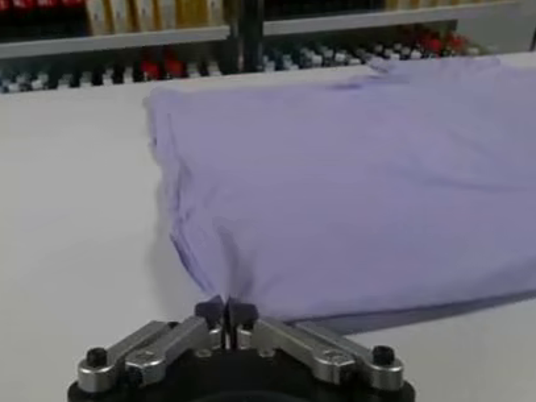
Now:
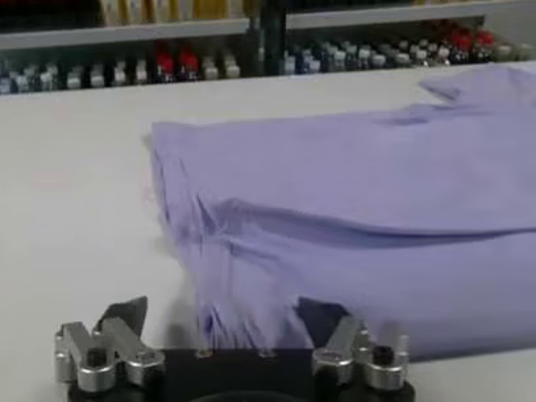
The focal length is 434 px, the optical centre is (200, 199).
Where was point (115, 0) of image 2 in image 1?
[101, 10]
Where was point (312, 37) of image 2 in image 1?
[291, 43]
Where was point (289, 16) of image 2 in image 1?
[266, 23]
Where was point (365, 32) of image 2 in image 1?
[341, 38]
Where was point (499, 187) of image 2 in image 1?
[413, 158]
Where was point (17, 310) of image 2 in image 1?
out of view
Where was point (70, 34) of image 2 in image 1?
[59, 43]
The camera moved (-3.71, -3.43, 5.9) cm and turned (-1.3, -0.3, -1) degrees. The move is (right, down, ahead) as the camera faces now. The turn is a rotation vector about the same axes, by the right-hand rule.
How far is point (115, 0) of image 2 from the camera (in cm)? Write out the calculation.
In image 1: (101, 10)
Lens distortion: small
Without the rotation = (101, 10) rotated by (1.3, 0.3, 1) degrees = (106, -3)
Parallax in x = 106 - 115 = -9 px, too small to triangulate
Depth ≈ 120.9 cm
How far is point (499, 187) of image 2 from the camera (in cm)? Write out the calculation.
In image 1: (413, 158)
Lens distortion: small
Without the rotation = (413, 158) rotated by (1.3, 0.3, 1) degrees = (417, 152)
Parallax in x = 417 - 499 = -82 px
Pixels from centre = 417 - 200 = 217 px
Depth = (focal length * move right - pixels from centre * move ahead) / parallax = (434 * (-3.71) - 217 * 5.9) / (-82) = (-1610.14 - 1280.3) / (-82) = -2890.44 / (-82) = 35.2 cm
